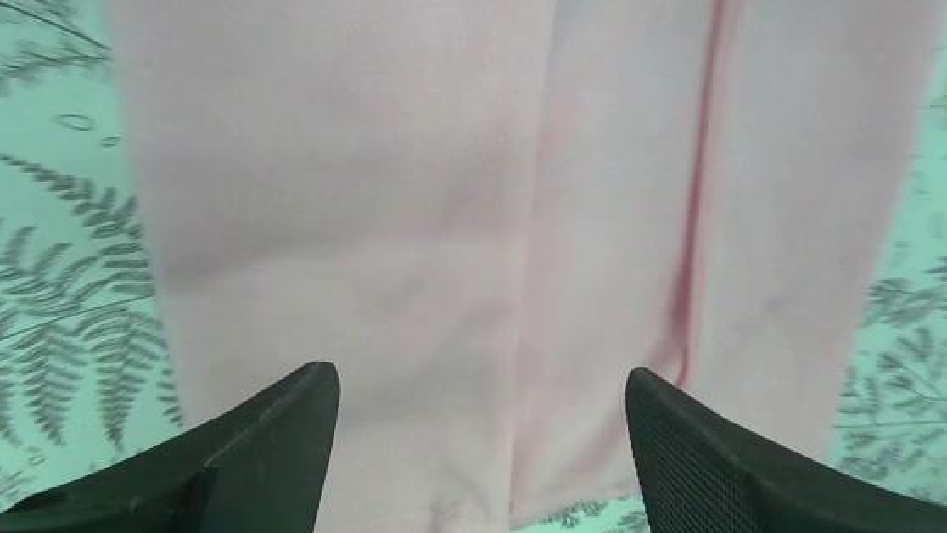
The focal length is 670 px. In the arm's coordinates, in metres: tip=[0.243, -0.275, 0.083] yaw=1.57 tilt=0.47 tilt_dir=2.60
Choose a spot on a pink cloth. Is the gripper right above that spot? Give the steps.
Pink cloth: pixel (486, 150)
Going straight down, the gripper lands at: (419, 251)
Error right in the image: about 0.022 m
Error up in the image: about 0.032 m
Image right, in the arm's axes = (cos(yaw), sin(yaw)) = (cos(1.57), sin(1.57)) = (0.001, 1.000)
Image up, in the arm's axes = (-sin(yaw), cos(yaw)) = (-1.000, 0.001)
Move = error right * image right + error up * image up = 0.022 * (0.001, 1.000) + 0.032 * (-1.000, 0.001) = (-0.032, 0.022) m
New position = tip + move = (0.243, -0.275) + (-0.032, 0.022) = (0.211, -0.253) m
Length of the move = sqrt((-0.032)^2 + 0.022^2) = 0.039 m
Lined up (within 0.02 m)? 0.039 >= 0.02, so no
